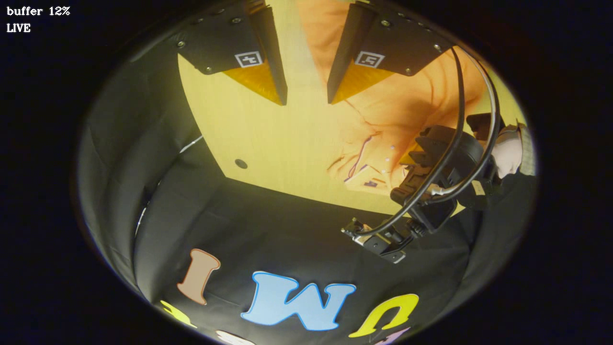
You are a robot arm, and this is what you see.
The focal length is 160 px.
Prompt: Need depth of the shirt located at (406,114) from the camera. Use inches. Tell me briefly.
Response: Roughly 8.8 inches.

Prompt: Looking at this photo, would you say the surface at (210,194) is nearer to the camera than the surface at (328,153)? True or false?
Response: false

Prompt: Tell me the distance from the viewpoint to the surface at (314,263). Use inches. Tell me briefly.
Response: About 16.9 inches.

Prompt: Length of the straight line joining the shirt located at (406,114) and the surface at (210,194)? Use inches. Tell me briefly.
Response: approx 29.9 inches

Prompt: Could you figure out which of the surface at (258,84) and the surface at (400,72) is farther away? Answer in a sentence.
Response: My answer is the surface at (258,84).

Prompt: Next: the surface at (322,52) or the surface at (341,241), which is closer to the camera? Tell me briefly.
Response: the surface at (322,52)

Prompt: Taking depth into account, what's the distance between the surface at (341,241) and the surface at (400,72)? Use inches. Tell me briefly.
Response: ~22.6 inches

